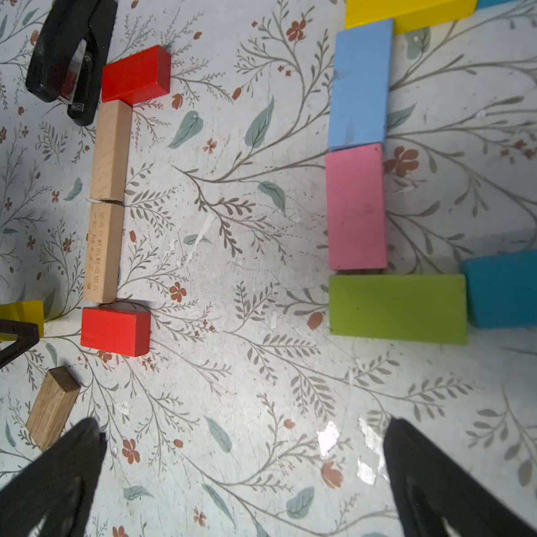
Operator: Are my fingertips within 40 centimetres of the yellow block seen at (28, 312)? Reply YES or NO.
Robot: YES.
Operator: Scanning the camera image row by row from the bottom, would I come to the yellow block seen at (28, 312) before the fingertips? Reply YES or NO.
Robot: NO.
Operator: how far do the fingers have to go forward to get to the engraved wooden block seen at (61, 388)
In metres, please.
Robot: 0.118 metres.
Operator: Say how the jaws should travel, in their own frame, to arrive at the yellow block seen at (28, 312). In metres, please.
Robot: Left: 0.184 metres, down: 0.059 metres and forward: 0.145 metres.
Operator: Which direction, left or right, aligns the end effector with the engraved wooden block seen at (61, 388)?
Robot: Left.
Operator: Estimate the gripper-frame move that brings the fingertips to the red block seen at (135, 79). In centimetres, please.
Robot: Left: 8.8 centimetres, up: 10.3 centimetres and forward: 20.5 centimetres.
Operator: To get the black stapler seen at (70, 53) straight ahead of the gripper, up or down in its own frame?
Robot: Up.
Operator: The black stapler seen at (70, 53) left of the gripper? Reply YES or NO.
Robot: YES.
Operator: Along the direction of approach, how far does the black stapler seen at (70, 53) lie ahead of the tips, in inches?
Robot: 9.0 inches.
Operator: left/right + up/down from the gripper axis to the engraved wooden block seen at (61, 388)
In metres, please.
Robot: Left: 0.156 metres and down: 0.112 metres.
